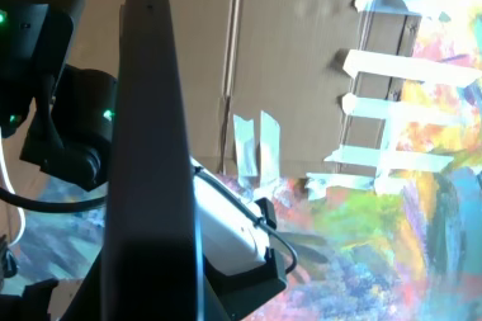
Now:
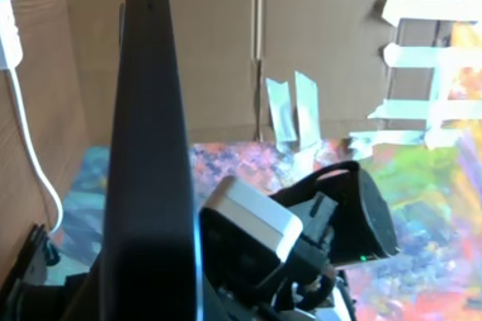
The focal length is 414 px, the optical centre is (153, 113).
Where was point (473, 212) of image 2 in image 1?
[414, 258]
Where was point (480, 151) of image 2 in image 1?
[422, 201]
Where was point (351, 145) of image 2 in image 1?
[308, 185]
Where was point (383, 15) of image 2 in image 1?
[344, 67]
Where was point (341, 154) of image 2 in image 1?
[298, 193]
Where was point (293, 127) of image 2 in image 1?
[255, 163]
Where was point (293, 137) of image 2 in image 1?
[254, 173]
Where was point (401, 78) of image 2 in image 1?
[356, 126]
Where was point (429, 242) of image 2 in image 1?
[373, 285]
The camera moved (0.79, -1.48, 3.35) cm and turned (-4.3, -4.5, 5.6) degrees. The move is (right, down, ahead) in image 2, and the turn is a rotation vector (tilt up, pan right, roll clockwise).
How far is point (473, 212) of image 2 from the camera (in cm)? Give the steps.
Match in image 1: (414, 258)
Lens distortion: too large to triangulate
Estimated depth ≈ 109.0 cm
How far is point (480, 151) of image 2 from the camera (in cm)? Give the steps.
Match in image 1: (422, 201)
Lens distortion: small
With the camera's turn undone = (422, 201) rotated by (4.3, 4.5, -5.6) degrees = (474, 144)
Shift in y = 144 − 151 = -7 px, too small to triangulate
Estimated depth ≈ 101.2 cm
